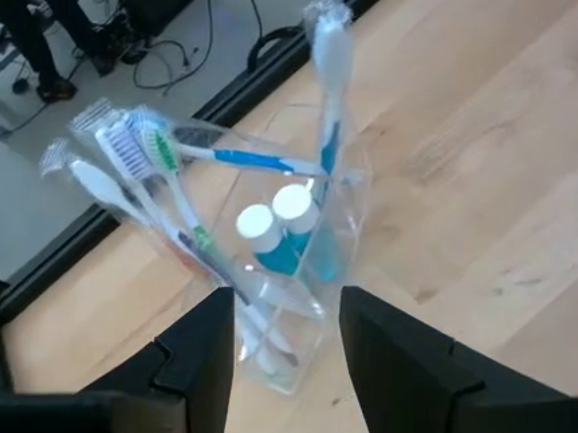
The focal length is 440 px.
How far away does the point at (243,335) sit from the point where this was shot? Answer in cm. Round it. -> I'd estimate 28 cm.
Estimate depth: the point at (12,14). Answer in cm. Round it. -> It's about 181 cm away.
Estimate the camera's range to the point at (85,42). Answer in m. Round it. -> 2.10 m, roughly.
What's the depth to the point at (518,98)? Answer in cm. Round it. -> Depth: 34 cm.
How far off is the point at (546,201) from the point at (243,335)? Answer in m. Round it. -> Somewhere around 0.21 m.
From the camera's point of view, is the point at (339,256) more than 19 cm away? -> Yes
